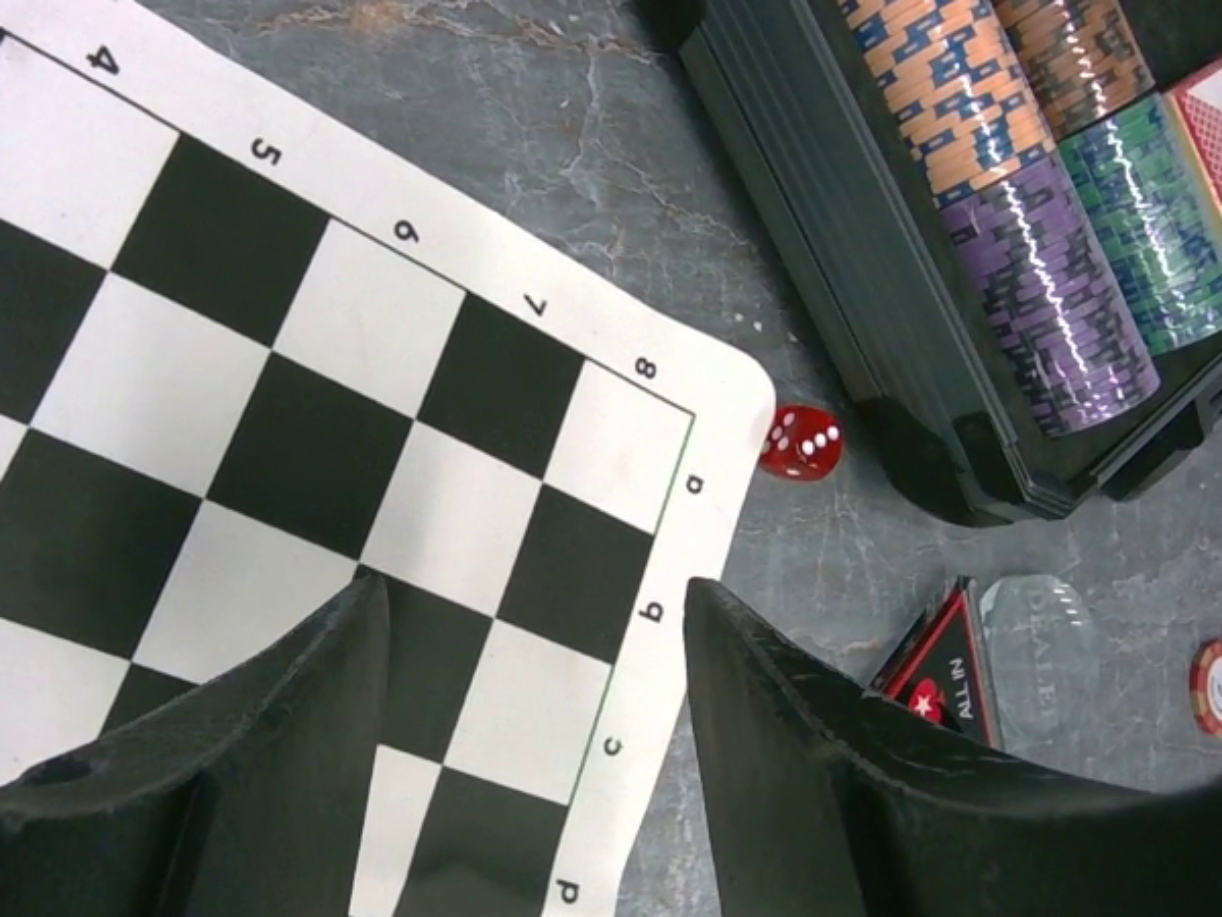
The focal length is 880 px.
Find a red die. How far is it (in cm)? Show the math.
Position in the image: (805, 439)
Edge pixels: (768, 432), (841, 456)
Apparent span = √((841 - 768)² + (456 - 432)²) = 77 px
True span ≈ 2.2 cm
Depth = focal length · true span / apparent span = 880 · 2.2 / 77 = 25.1 cm
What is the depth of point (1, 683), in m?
0.17
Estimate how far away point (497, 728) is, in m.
0.22
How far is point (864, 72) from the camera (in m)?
0.22
